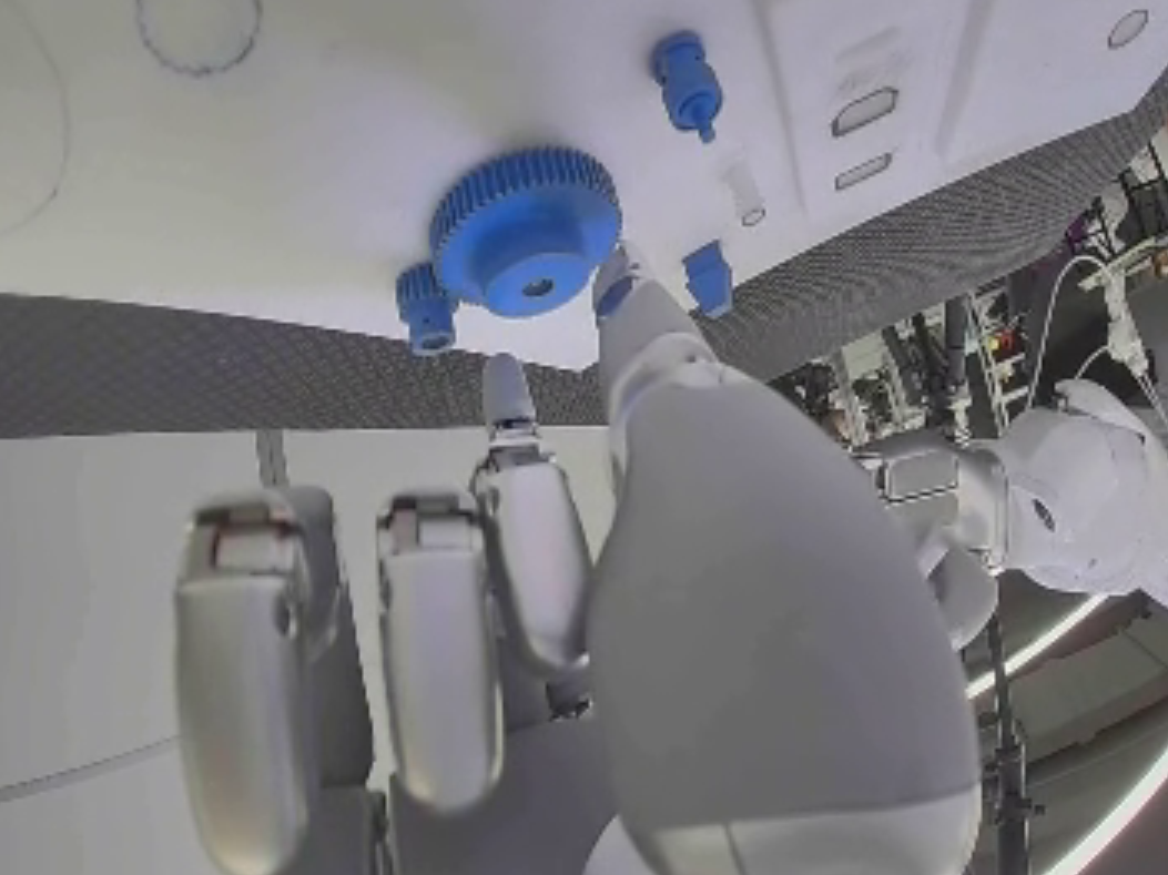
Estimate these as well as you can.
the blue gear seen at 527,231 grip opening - 5.7 cm
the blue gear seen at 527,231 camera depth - 12.3 cm
